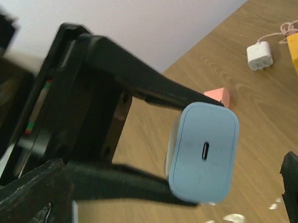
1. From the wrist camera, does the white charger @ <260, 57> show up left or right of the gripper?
right
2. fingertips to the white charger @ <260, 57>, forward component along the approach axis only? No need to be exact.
36 centimeters
